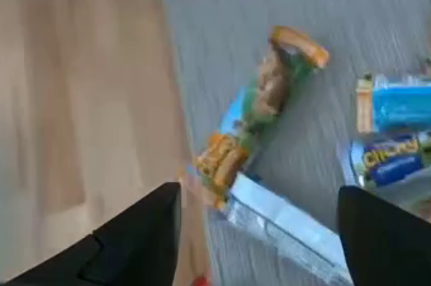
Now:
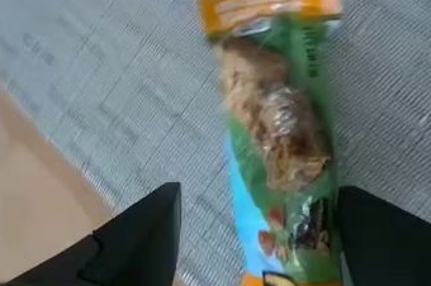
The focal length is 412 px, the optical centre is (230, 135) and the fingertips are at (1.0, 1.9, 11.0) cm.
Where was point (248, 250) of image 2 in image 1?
[226, 123]
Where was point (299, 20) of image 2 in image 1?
[305, 60]
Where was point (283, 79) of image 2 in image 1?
[284, 75]
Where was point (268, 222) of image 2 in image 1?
[242, 118]
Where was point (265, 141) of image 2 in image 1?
[262, 90]
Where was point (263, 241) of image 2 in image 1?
[235, 123]
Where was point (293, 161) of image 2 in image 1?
[265, 105]
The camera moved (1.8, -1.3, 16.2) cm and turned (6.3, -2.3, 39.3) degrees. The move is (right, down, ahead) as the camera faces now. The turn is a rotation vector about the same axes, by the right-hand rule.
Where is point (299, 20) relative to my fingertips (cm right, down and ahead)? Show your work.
Match in image 1: (305, 60)
Lens distortion: small
Without the rotation = (305, 60) rotated by (-6.3, 2.3, -39.3) degrees = (270, 67)
Shift in y = 67 - 20 = 47 px
Pixels from centre = 67 - 135 = -68 px
Depth = (focal length · move down - pixels from centre · move ahead) / shift = (412 · (-1.3) - (-68) · 16.2) / 47 = (-535.6 - (-1101.6)) / 47 = 566 / 47 = 12.0 cm
Right of the camera = (x - centre x) · depth / focal length = (299 - 230) · 12.0 / 412 = 2.0 cm
Down from the camera = (y - centre y) · depth / focal length = (20 - 135) · 12.0 / 412 = -3.3 cm
From the fingertips = (right, down, depth) - fingertips = (2.0, -3.3, 12.0) - (1.0, 1.9, 11.0) = (1.0, -5.2, 1.0) cm
Would the fingertips close on that exact spot? no
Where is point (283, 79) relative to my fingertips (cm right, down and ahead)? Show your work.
Match in image 1: (284, 75)
Lens distortion: too large to triangulate
Estimated depth ≈ 11.3 cm
Right of the camera = (x - centre x) · depth / focal length = (283 - 230) · 11.3 / 412 = 1.5 cm
Down from the camera = (y - centre y) · depth / focal length = (79 - 135) · 11.3 / 412 = -1.5 cm
From the fingertips = (right, down, depth) - fingertips = (1.5, -1.5, 11.3) - (1.0, 1.9, 11.0) = (0.5, -3.4, 0.3) cm
Would the fingertips close on that exact spot? no
